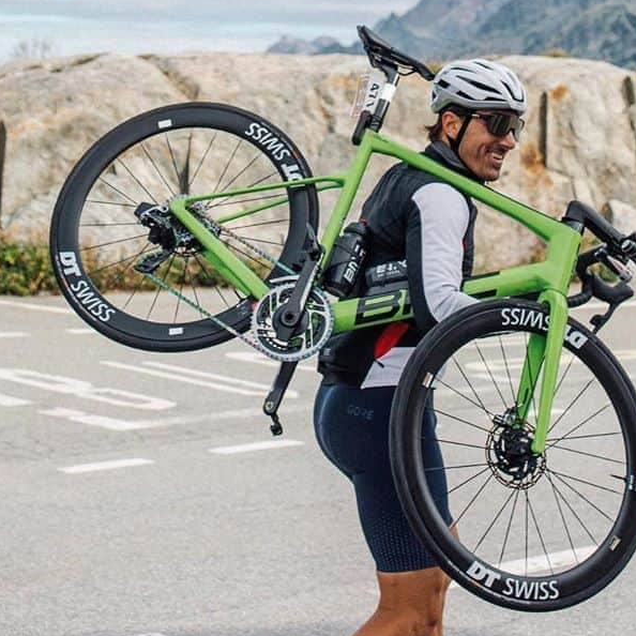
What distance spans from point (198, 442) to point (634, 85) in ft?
49.2

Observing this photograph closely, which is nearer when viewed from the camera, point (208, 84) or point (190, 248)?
point (190, 248)

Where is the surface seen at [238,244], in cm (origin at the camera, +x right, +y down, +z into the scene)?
(-22, -20, 451)

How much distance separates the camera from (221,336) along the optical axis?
14.3 feet

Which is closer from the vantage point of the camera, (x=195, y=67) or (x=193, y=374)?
(x=193, y=374)

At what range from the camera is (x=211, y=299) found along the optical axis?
19.7ft

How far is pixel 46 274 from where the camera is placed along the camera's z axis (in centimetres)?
1923

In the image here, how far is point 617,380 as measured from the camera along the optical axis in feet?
13.2

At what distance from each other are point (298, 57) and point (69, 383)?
1154 centimetres

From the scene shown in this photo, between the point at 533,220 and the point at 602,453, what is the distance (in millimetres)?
6136

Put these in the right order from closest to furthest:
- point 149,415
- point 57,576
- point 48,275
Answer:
1. point 57,576
2. point 149,415
3. point 48,275

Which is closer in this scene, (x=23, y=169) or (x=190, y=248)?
(x=190, y=248)

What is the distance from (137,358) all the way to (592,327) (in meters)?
10.3

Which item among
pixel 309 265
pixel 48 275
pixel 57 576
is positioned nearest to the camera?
pixel 309 265

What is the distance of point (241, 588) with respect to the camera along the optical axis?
6850 millimetres

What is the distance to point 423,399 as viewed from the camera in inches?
153

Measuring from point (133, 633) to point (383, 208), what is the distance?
264 cm

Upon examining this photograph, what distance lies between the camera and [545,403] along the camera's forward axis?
405cm

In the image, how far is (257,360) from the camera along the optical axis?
562 inches

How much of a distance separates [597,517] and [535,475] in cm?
440

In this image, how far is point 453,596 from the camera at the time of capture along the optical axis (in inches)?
267

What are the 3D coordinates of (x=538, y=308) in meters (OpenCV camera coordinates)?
(0.54, -0.02, 4.03)

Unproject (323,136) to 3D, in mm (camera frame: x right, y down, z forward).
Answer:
(79, -2422, 22112)
